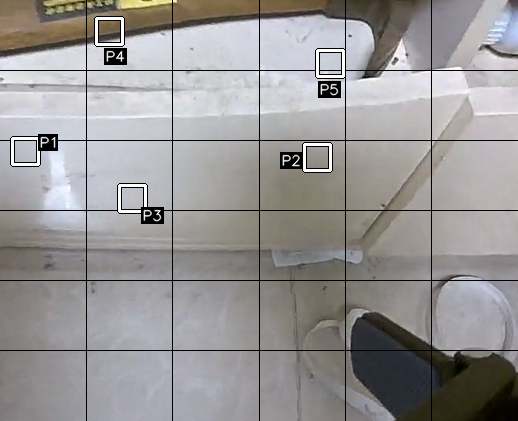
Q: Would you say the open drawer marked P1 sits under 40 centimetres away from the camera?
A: yes
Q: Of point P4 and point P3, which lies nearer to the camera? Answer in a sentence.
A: Point P4 is the nearer one.
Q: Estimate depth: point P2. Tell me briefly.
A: Looks like 29 centimetres.
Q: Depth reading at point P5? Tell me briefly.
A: About 29 centimetres.
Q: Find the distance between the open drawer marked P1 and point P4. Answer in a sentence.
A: That's roughly 7 centimetres.
